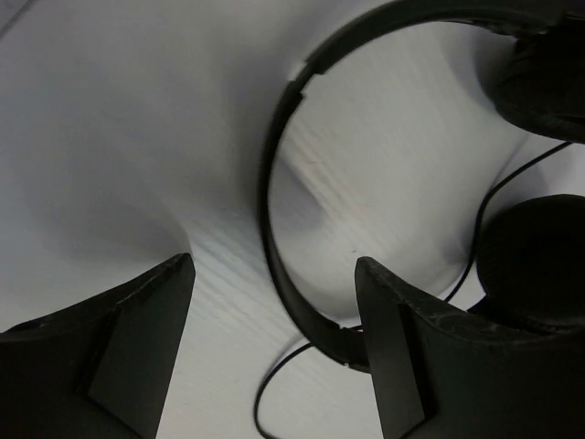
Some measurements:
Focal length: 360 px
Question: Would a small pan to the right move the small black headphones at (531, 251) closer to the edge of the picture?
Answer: no

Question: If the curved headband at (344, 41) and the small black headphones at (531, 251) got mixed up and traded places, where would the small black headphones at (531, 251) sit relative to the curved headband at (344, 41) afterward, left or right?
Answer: left

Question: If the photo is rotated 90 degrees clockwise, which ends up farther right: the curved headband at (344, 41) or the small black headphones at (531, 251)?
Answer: the curved headband

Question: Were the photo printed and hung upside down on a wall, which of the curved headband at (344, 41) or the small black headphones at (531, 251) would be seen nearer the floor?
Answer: the curved headband

